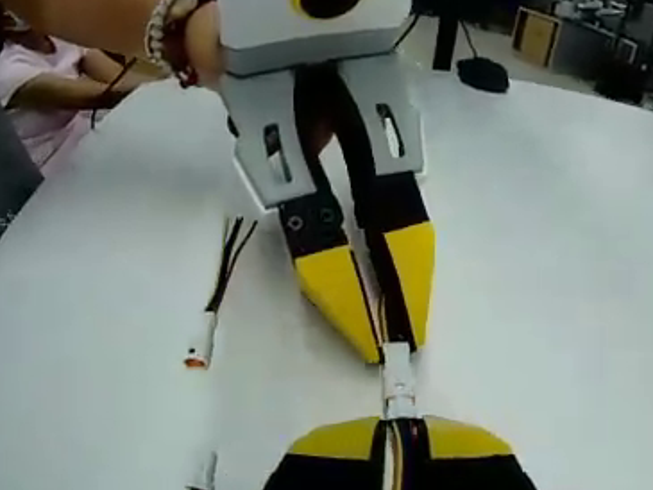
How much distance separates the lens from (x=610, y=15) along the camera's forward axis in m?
3.020

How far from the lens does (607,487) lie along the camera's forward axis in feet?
0.309

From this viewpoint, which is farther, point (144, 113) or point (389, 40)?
point (144, 113)

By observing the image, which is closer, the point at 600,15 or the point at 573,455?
the point at 573,455

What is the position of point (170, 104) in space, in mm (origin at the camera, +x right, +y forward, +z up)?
(-188, 397, 162)

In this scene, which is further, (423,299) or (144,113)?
(144,113)

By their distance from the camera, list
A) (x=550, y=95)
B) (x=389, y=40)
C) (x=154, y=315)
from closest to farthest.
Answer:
(x=389, y=40)
(x=154, y=315)
(x=550, y=95)

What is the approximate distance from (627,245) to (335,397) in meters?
0.222

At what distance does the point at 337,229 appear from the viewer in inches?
5.44

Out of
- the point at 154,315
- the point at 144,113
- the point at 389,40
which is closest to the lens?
the point at 389,40

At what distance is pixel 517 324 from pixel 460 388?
4.8 cm

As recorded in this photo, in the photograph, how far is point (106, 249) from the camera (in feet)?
0.684

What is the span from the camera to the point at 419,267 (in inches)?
5.52

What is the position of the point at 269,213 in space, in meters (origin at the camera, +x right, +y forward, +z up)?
(-0.035, 0.229, 0.019)

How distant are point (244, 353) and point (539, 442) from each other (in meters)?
0.128

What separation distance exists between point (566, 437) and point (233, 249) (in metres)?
0.187

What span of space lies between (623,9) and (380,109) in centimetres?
531.7

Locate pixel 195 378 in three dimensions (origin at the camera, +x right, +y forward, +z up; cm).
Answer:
(-5.7, 14.6, -5.5)

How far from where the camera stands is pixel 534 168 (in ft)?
0.908

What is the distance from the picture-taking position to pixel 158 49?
184 millimetres

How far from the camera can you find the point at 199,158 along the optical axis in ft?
0.947

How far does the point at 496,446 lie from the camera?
77mm
